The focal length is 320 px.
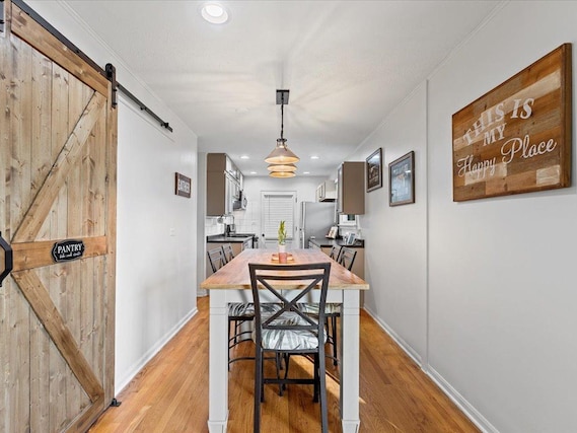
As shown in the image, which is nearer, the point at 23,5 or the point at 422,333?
the point at 23,5

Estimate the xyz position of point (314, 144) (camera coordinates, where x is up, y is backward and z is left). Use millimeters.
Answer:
(1126, -5059, -404)

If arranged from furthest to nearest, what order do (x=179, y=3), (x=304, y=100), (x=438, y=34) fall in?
(x=304, y=100), (x=438, y=34), (x=179, y=3)

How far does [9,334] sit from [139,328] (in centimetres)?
136

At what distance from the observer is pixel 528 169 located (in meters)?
1.60

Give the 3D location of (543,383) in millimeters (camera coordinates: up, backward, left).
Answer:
(-780, -1555, -1184)

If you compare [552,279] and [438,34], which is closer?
[552,279]

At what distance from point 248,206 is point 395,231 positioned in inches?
201

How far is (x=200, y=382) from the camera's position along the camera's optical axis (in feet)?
8.05

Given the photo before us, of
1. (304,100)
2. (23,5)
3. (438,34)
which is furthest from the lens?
(304,100)

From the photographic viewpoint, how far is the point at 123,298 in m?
2.42

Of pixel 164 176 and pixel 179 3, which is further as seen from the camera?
pixel 164 176

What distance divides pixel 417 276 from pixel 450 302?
597mm

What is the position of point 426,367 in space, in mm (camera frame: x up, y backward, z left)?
(-1230, -2675, -1118)

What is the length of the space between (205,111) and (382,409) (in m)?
3.18

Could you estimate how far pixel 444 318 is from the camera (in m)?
2.42

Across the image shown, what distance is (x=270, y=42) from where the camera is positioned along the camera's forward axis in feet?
7.08

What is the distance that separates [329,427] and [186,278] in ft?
8.47

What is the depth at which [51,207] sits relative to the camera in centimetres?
161

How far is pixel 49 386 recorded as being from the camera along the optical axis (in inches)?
63.8

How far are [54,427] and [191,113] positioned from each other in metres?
2.98

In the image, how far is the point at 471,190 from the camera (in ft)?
6.78

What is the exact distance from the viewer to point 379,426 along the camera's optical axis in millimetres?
1989
